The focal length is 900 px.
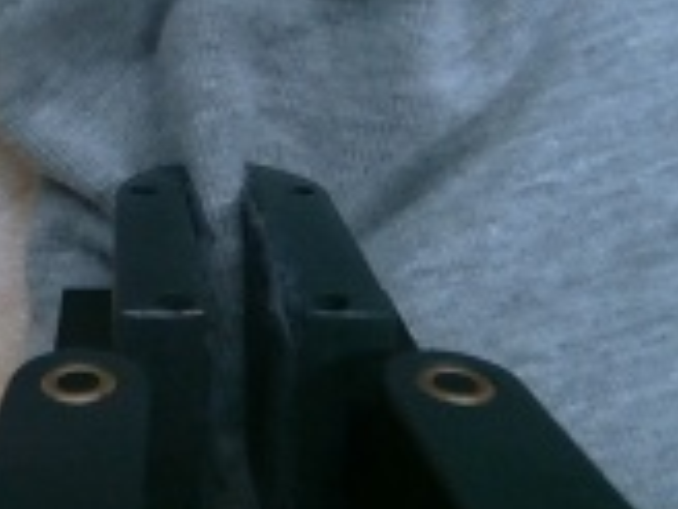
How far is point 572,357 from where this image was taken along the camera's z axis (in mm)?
110

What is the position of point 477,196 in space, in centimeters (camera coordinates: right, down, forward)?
(1.6, -0.7, 11.3)

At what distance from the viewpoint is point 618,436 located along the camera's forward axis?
109mm

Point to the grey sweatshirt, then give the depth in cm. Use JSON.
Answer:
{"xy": [589, 68], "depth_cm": 12.6}

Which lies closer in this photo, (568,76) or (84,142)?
(84,142)

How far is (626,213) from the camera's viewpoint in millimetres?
118

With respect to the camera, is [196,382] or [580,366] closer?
[196,382]

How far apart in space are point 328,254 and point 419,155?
2.9 cm

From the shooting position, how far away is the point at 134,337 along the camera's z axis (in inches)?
2.94

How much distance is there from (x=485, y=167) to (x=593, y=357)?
2.5 centimetres

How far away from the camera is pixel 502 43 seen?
11.8 cm

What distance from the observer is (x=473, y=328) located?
10.7cm

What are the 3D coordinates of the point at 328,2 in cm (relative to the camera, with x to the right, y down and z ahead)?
(-0.1, -3.1, 11.2)

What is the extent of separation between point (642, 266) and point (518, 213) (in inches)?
0.61

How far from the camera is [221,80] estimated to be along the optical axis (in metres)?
0.10

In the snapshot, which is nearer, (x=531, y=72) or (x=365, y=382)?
(x=365, y=382)

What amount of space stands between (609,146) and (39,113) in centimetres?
7.1

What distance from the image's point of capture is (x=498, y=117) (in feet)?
0.39
